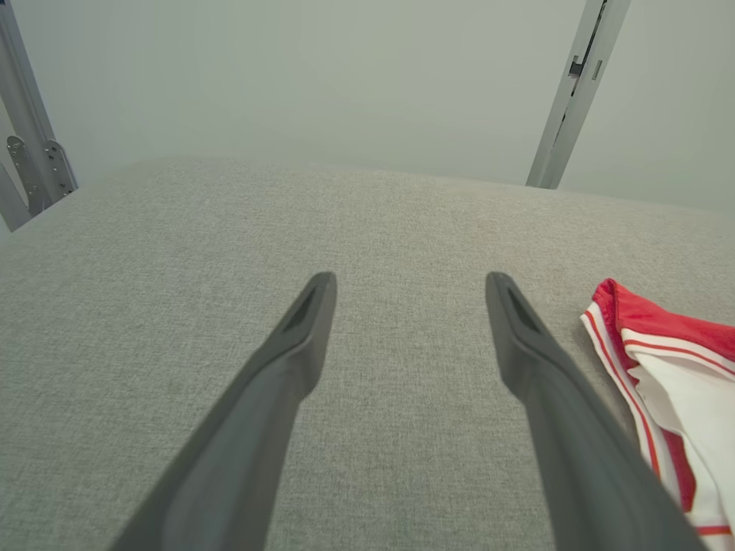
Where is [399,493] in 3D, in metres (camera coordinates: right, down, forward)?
(0.015, 0.099, 0.170)

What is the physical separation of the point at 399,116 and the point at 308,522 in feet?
2.251

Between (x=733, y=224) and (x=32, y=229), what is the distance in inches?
29.64

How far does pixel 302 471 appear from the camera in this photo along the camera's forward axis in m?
0.175

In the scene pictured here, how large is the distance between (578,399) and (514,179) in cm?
79.3

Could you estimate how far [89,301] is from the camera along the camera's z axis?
0.247m

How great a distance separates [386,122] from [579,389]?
719 millimetres

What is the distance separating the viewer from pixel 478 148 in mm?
734

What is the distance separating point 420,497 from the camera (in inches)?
6.64

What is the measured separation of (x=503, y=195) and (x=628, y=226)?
13.7cm

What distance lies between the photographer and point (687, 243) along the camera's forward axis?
0.354 m

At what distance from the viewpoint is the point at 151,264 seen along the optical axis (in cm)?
27.7

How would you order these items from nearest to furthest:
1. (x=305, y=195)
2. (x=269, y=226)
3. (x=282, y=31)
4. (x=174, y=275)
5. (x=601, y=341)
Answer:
1. (x=601, y=341)
2. (x=174, y=275)
3. (x=269, y=226)
4. (x=305, y=195)
5. (x=282, y=31)

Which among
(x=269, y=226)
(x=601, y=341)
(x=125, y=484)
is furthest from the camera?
(x=269, y=226)

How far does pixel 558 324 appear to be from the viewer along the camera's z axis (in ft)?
0.811

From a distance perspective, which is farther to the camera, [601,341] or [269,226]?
[269,226]

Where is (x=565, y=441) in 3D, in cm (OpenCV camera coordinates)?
(3.3, 2.8, 6.1)

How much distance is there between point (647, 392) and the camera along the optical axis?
195mm

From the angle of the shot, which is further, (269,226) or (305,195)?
(305,195)

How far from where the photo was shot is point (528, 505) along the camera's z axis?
168 mm

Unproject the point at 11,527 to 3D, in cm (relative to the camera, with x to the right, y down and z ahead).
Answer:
(-14.3, 10.2, 15.4)

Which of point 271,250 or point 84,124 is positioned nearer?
point 271,250

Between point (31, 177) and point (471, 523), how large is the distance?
100.7 centimetres
